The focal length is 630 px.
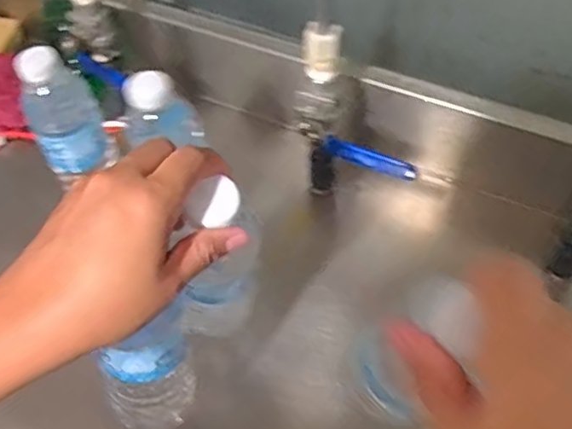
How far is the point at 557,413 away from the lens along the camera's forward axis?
0.20 meters

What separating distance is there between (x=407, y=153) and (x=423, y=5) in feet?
0.55

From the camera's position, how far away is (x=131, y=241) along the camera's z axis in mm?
298

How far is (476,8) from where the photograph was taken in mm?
635

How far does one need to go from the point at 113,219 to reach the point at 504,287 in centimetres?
17.7

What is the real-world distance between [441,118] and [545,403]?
529 millimetres

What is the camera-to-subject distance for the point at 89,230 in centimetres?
30.0

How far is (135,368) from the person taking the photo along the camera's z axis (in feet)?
1.23

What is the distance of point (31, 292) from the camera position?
0.981 ft

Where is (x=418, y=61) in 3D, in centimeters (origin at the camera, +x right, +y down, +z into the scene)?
(13.4, -15.4, 66.1)

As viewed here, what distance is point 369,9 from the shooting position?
616mm

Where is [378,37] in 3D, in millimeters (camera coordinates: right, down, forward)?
(90, -173, 638)

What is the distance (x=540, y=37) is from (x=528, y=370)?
0.52m

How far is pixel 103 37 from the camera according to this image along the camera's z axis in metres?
0.67

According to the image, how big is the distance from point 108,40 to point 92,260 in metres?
0.43

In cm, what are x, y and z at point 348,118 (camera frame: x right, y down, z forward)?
(6.5, -10.1, 68.3)

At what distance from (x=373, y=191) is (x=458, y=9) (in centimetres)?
19.2

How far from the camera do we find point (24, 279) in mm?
300
